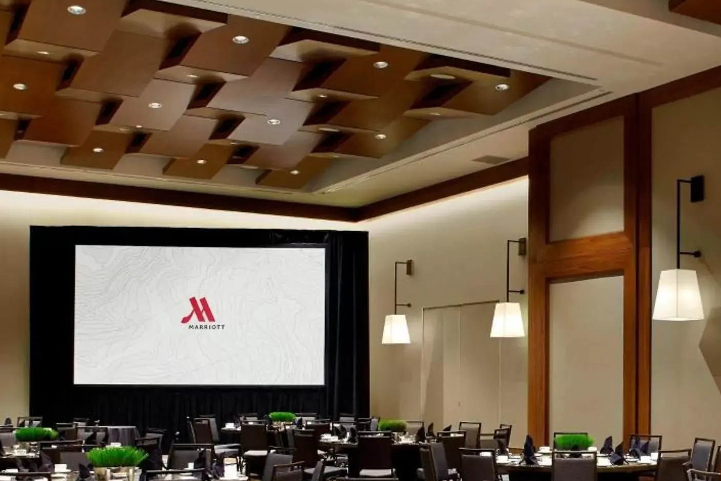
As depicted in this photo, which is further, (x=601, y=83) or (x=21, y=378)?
(x=21, y=378)

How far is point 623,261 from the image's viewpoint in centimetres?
1130

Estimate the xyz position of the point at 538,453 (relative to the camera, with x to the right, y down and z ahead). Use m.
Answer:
(1.57, 1.87, 8.97)

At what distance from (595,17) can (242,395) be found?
33.6ft

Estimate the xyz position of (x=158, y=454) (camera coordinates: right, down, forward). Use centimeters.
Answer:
(-179, 192, 945)

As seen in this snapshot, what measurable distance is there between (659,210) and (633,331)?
134cm

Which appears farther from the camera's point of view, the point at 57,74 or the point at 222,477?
the point at 57,74

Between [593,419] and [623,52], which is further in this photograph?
[593,419]

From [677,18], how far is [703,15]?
0.75ft

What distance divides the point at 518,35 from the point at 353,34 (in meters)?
1.47

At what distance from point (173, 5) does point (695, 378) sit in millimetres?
6119

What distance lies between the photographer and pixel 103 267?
17254 mm

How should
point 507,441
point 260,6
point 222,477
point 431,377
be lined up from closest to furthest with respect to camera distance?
1. point 222,477
2. point 260,6
3. point 507,441
4. point 431,377

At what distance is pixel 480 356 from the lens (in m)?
15.4

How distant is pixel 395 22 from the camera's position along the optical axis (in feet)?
30.2

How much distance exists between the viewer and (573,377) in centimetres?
1210

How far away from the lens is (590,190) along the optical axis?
1189cm

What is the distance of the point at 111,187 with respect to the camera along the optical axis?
18134mm

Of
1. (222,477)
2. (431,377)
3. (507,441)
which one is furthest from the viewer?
(431,377)

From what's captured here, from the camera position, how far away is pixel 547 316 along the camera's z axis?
41.3 ft

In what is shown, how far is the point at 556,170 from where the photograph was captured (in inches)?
491

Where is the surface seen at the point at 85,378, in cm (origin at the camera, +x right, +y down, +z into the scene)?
(-434, 222, 1711)

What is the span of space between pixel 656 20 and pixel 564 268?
152 inches
